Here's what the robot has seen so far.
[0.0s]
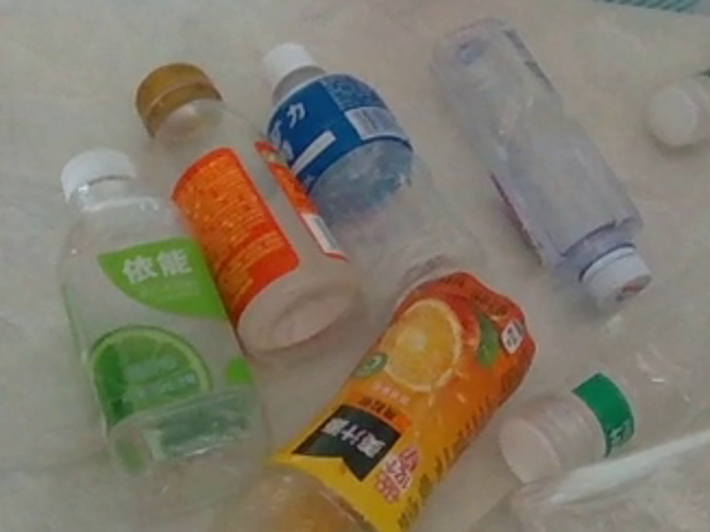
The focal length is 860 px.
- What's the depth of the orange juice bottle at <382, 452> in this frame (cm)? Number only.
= 31.7
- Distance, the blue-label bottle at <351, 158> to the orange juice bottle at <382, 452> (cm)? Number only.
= 14.7
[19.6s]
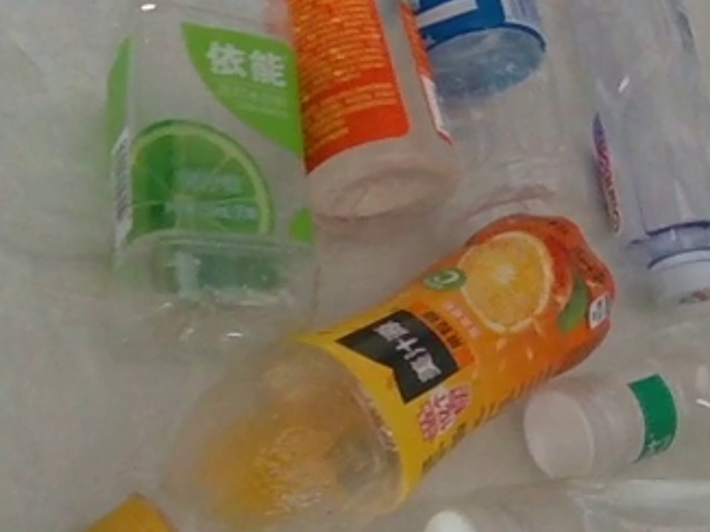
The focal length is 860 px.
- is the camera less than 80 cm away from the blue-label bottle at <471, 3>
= yep
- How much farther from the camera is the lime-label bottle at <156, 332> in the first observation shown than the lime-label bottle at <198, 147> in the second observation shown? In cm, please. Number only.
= 7.1
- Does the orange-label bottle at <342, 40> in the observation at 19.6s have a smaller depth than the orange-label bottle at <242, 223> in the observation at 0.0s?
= yep
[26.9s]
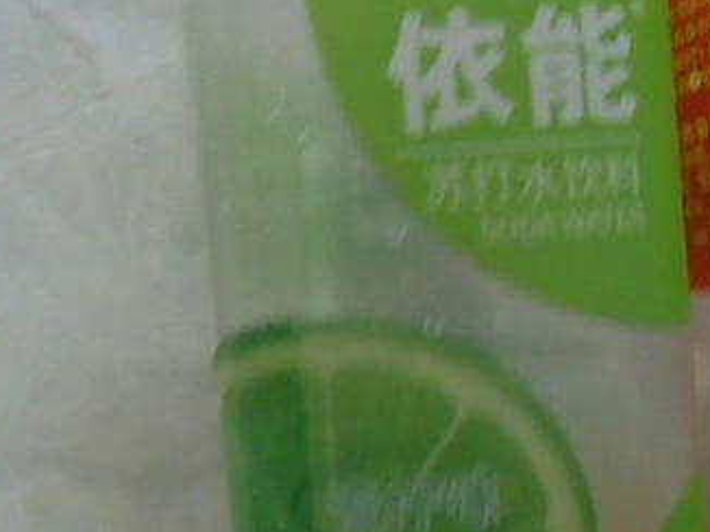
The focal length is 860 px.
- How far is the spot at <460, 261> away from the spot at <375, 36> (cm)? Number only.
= 2.4
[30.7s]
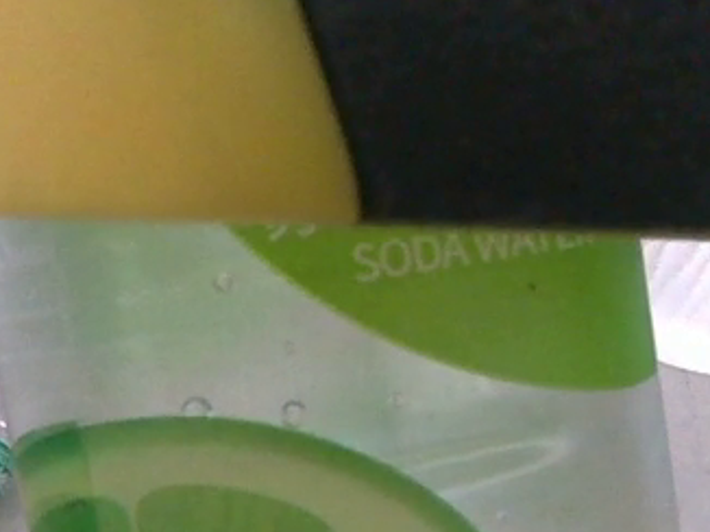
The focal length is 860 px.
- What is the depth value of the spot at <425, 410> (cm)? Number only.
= 5.7
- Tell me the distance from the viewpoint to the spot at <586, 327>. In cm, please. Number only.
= 6.1
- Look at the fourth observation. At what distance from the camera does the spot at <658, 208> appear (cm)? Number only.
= 3.1
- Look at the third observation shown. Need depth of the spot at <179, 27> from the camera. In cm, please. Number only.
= 13.9
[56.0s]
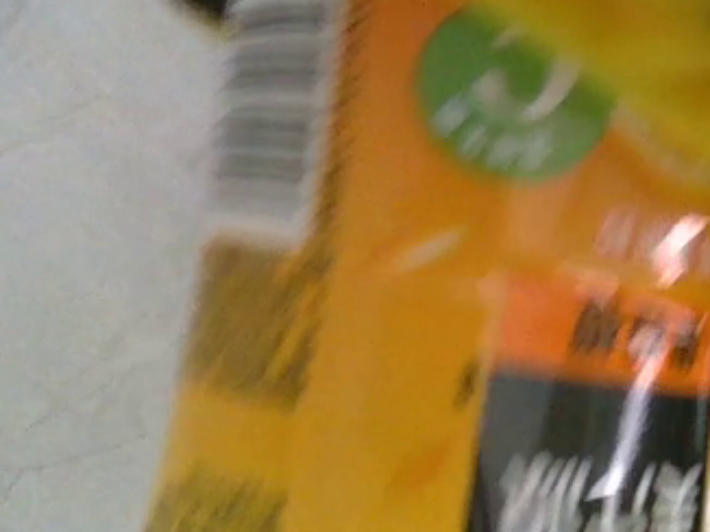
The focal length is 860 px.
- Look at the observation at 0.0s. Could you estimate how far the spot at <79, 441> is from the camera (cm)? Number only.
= 35.8
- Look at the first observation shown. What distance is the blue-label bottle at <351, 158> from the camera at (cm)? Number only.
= 40.2
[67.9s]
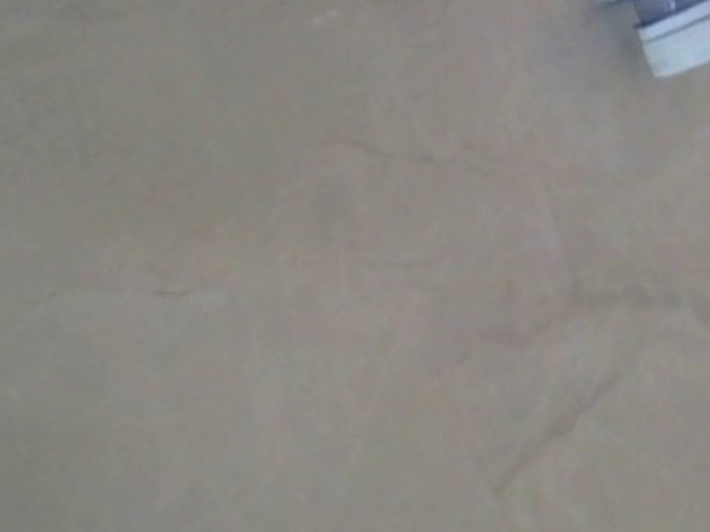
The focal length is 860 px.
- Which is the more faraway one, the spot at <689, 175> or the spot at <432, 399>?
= spot at <689, 175>
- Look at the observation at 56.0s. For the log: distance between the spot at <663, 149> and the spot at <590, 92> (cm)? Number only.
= 0.8
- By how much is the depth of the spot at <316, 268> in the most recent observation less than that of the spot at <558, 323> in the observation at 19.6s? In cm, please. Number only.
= 7.7
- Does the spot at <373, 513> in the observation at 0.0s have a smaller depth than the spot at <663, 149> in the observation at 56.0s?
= nope
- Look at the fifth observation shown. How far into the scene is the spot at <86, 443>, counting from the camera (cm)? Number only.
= 35.6
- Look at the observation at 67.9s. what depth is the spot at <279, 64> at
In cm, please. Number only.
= 22.4
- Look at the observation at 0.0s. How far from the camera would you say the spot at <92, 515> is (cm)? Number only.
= 34.2
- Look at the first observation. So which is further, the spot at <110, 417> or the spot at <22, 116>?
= spot at <22, 116>
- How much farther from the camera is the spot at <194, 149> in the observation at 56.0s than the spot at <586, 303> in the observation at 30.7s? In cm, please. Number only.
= 44.2
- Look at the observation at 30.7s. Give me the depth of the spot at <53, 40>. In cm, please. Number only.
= 3.8
